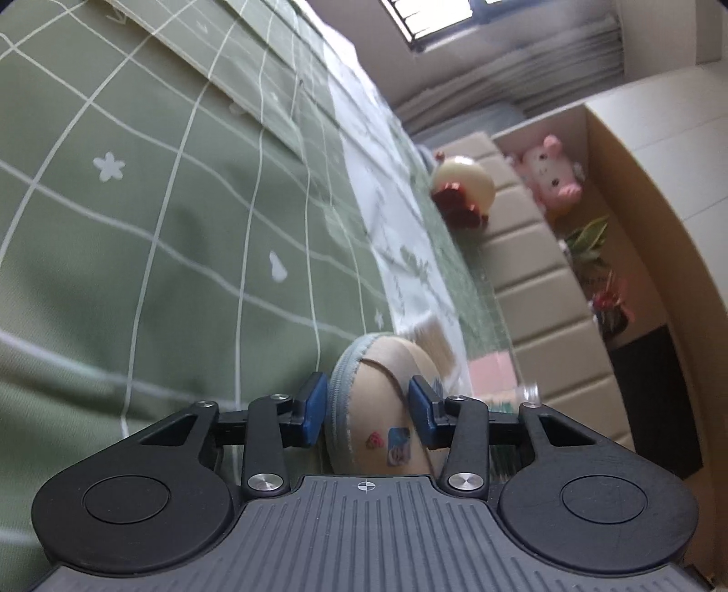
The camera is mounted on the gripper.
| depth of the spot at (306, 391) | 12.1 cm. |
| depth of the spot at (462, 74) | 174.8 cm. |
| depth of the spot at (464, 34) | 153.4 cm. |
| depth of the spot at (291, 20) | 42.2 cm. |
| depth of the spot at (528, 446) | 7.3 cm. |
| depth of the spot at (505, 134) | 133.0 cm. |
